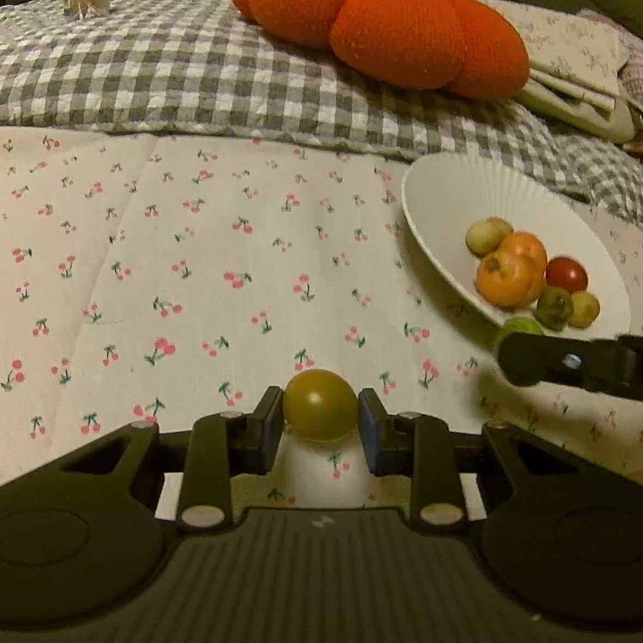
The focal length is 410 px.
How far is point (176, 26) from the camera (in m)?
0.33
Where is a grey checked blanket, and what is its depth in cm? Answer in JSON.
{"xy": [137, 72], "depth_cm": 29.5}
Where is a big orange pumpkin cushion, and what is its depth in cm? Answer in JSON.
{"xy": [382, 23], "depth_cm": 28.9}
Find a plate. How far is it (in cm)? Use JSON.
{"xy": [469, 181], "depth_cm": 32.5}
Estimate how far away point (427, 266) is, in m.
0.28
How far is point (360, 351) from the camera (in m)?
0.23
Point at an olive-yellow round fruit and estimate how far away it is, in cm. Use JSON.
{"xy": [320, 405], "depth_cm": 14.9}
